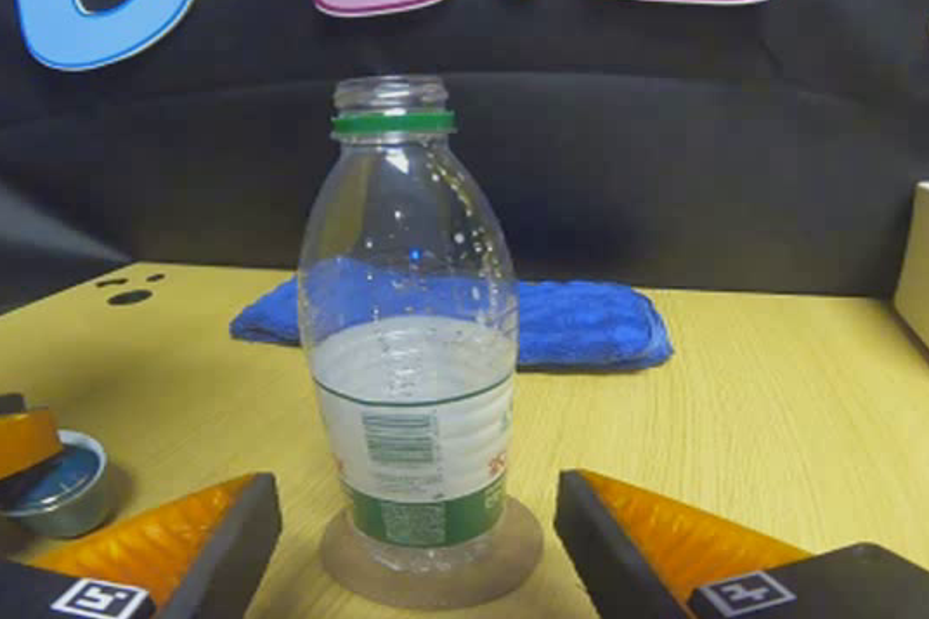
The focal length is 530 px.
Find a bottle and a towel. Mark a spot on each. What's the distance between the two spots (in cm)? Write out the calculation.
Bottle: pixel (404, 295), depth ≈ 13.2 cm
Towel: pixel (590, 326), depth ≈ 36.9 cm
Offset across the image ≈ 13.4 cm
Depth offset = 36.9 - 13.2 = 23.7 cm
Straight-line distance = √(offset across the image² + depth offset²) = √(13.4² + 23.7²) = 27.2 cm
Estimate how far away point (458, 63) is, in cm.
41.9
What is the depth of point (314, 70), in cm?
45.8
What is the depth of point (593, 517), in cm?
11.7
